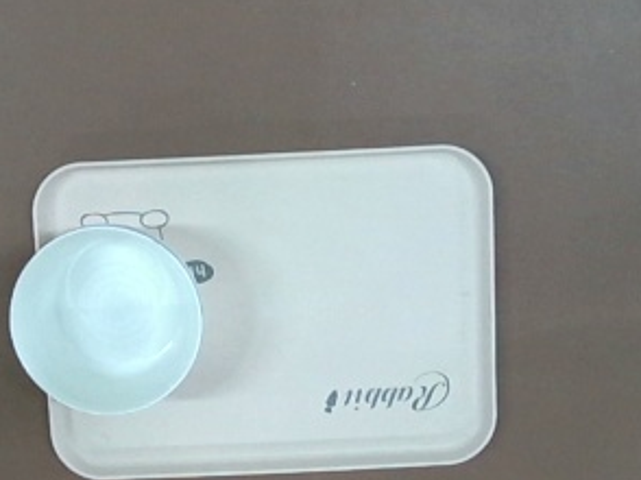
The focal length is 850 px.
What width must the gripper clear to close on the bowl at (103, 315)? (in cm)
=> about 11.9 centimetres
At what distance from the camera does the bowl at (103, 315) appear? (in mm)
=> about 563 millimetres
